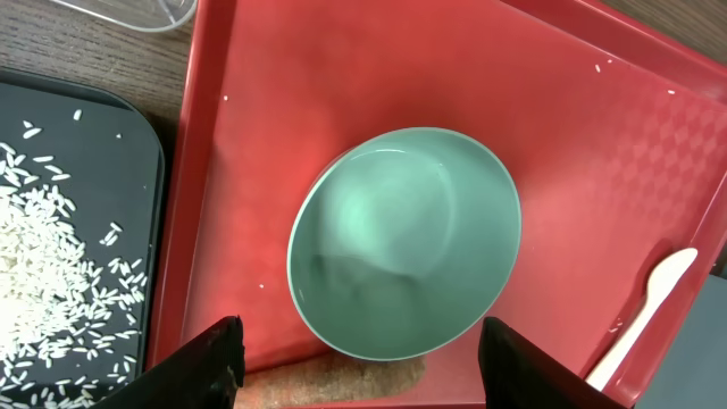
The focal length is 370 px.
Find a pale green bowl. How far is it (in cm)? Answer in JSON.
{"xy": [404, 238], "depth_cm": 22.3}
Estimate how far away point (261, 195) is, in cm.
19.2
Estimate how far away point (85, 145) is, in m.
0.163
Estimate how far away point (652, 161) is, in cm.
26.6
